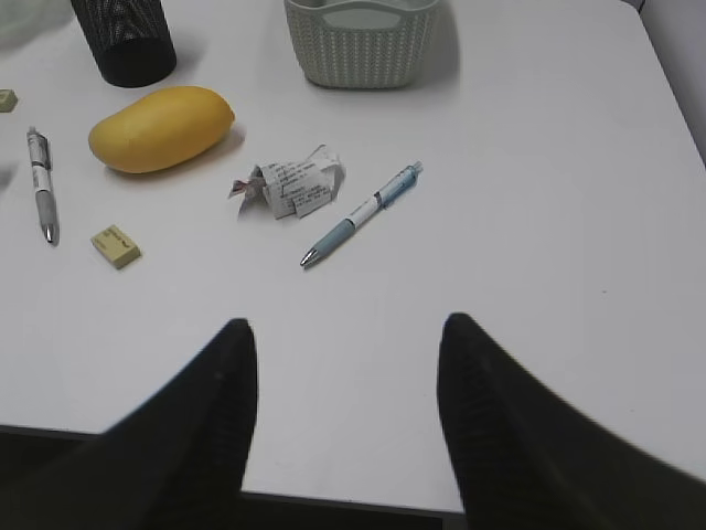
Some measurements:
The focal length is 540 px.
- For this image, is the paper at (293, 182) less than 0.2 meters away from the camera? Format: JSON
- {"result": false}
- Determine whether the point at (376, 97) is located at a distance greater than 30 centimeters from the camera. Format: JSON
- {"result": true}
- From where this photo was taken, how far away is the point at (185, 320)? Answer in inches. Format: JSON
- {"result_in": 14.9}
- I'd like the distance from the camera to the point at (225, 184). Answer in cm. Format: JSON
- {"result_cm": 45.7}
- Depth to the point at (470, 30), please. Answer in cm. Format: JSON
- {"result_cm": 59.4}
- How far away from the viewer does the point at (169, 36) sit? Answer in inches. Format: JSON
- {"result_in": 21.3}
